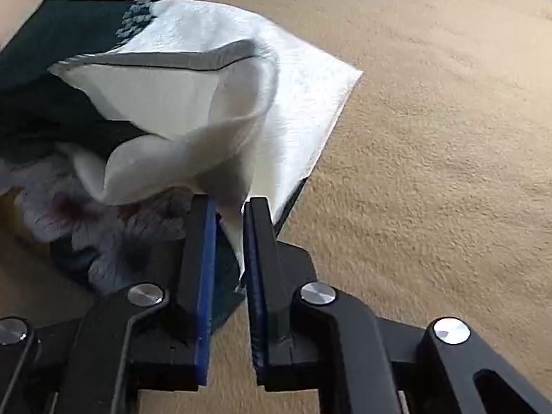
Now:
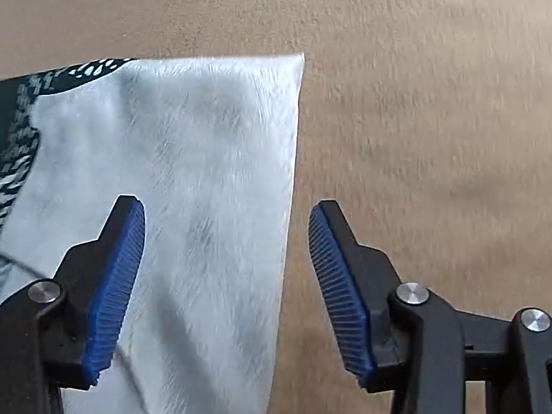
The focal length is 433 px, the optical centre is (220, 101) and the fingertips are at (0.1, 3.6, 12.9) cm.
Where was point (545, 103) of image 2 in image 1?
[506, 138]
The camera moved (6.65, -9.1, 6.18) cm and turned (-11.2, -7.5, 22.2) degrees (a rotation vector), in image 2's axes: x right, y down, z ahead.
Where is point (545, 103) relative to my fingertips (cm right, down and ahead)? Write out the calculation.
Same point in image 1: (506, 138)
Lens distortion: too large to triangulate
Depth ≈ 12.8 cm
Right of the camera ≈ 12.1 cm
Down from the camera ≈ 0.1 cm
From the fingertips = (right, down, depth) - fingertips = (12.1, 0.1, 12.8) - (0.1, 3.6, 12.9) = (12.0, -3.5, -0.1) cm
Between the fingers? no
